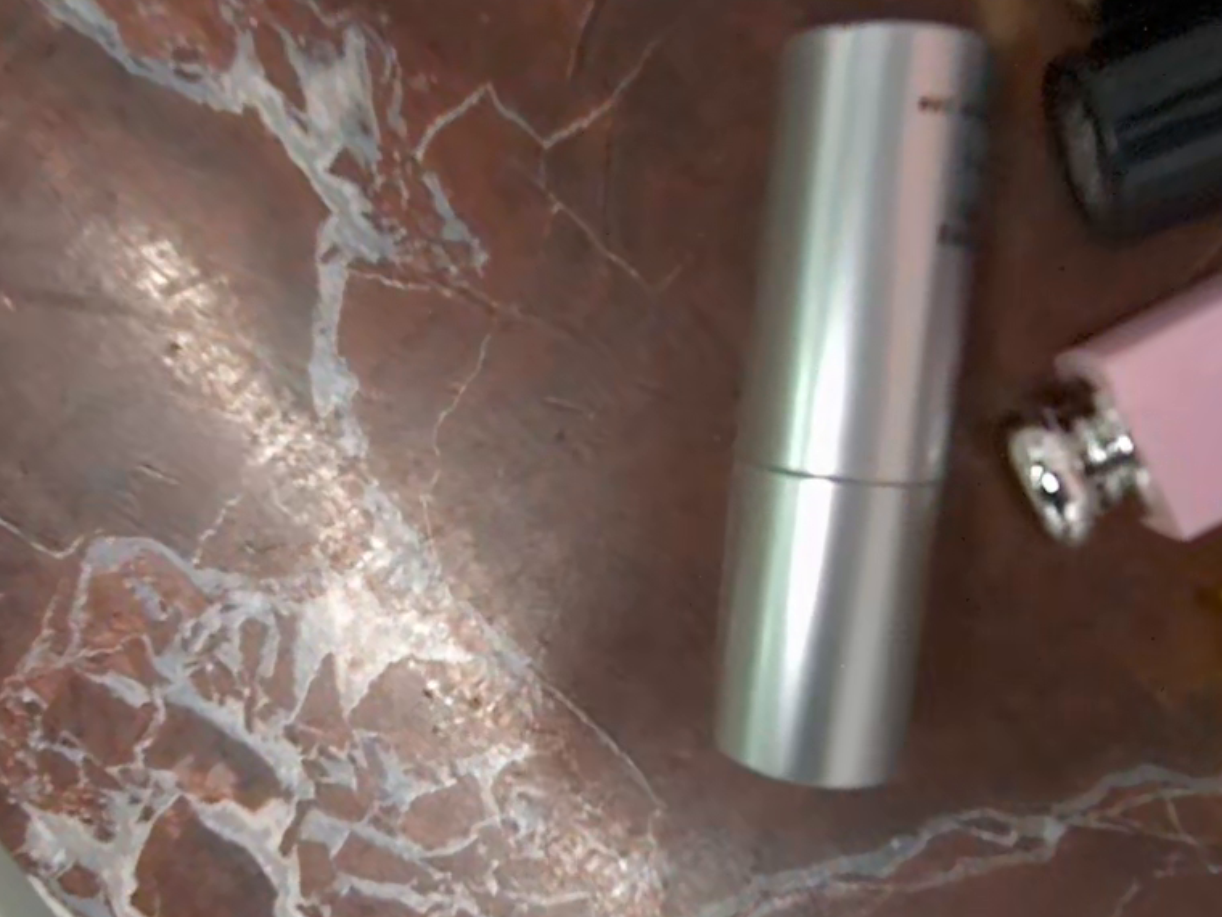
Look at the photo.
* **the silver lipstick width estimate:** 0.9 inches.
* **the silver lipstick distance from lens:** 4.5 inches.
